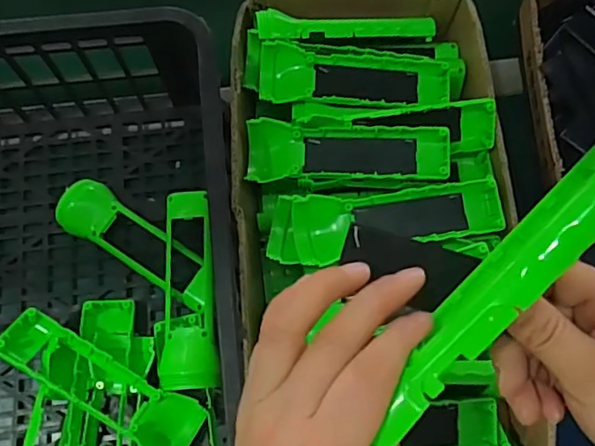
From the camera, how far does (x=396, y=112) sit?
18.49 inches

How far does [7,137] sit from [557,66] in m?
0.524

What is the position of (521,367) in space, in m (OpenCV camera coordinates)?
(0.101, 0.065, 0.254)

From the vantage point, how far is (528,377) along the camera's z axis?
25.5cm

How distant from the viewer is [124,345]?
484 millimetres

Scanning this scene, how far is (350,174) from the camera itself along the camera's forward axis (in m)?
0.465

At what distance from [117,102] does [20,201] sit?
0.431ft

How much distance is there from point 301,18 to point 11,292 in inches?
14.23

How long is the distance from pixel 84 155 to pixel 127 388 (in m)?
0.230

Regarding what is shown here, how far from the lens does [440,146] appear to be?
0.465m

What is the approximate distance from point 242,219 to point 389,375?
0.866ft

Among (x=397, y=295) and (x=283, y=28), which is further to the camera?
(x=283, y=28)

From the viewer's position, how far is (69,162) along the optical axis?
22.12 inches

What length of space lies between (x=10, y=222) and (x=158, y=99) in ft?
0.590

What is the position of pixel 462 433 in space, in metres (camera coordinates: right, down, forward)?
(0.125, 0.159, 0.429)

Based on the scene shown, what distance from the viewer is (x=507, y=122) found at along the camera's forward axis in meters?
0.597

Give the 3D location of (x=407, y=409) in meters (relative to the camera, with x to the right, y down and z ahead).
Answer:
(0.042, 0.071, 0.216)

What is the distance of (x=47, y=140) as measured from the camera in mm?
569

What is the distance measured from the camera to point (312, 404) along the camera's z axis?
21.6cm

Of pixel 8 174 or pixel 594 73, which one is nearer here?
pixel 594 73

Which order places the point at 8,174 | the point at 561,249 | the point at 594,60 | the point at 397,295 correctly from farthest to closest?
the point at 8,174 → the point at 594,60 → the point at 397,295 → the point at 561,249

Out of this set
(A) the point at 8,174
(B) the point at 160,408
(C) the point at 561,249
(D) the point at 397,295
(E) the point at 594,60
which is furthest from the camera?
(A) the point at 8,174

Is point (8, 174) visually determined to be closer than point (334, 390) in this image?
No
